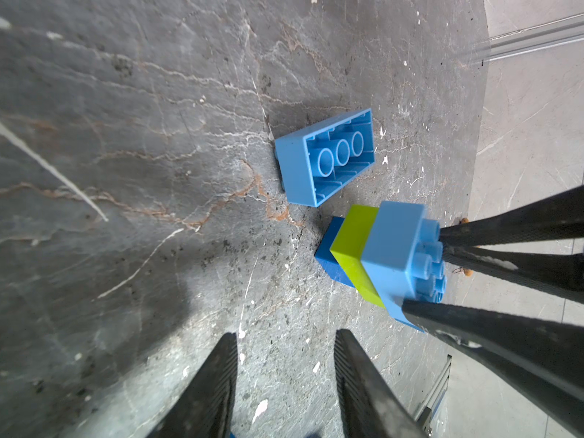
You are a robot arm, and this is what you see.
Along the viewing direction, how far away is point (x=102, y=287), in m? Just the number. 0.079
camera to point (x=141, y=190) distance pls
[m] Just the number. 0.083
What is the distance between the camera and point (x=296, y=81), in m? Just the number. 0.129
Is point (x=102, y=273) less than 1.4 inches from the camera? Nope
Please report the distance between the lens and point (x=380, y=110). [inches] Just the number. 8.0
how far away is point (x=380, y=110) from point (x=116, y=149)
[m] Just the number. 0.192
